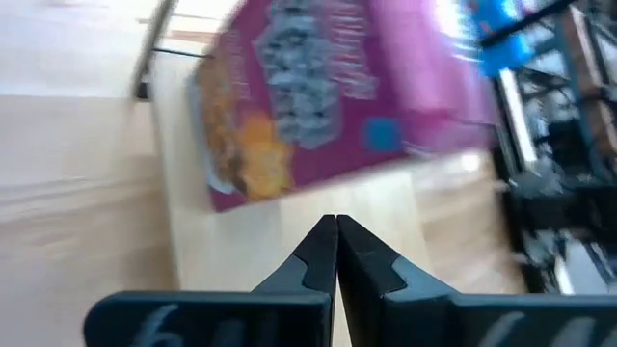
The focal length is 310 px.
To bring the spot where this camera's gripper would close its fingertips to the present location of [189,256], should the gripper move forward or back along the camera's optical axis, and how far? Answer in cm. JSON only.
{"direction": "forward", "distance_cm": 4.2}

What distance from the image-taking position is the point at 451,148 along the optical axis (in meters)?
0.08

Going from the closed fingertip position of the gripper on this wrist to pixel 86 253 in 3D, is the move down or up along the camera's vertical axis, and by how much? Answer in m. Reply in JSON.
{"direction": "down", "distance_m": 0.021}

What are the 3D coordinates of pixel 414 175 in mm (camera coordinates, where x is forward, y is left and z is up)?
(351, -116, 1)

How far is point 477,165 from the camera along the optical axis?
0.45 metres

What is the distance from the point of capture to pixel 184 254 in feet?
0.49

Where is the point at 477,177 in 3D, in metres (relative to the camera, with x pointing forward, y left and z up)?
(0.439, -0.236, -0.002)

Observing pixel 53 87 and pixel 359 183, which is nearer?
pixel 53 87

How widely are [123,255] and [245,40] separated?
0.14m

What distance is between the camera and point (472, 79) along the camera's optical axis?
0.08 metres

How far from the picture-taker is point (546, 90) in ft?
7.21

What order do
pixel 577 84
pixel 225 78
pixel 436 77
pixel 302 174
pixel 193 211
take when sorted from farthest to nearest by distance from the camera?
pixel 577 84, pixel 193 211, pixel 225 78, pixel 302 174, pixel 436 77

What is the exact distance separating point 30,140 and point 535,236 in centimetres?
57.2

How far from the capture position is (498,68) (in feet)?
0.92

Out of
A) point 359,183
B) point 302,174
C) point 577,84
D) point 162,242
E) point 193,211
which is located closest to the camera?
point 302,174

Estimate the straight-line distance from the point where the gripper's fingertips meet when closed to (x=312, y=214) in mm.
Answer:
91

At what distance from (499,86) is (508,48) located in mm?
296

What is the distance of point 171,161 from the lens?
15.5 centimetres

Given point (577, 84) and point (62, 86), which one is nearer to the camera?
point (62, 86)

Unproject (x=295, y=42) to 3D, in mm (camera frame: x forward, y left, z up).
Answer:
(94, 5, 40)

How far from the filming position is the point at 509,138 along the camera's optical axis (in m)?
0.49

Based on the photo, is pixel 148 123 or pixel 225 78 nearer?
pixel 225 78

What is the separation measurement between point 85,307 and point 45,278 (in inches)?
0.94

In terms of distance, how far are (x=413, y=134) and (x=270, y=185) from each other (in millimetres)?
62

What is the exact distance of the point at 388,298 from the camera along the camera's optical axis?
5.7cm

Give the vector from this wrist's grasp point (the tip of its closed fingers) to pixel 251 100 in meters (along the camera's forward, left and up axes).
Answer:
(0.009, 0.033, 0.048)

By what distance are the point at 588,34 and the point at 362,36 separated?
1.72m
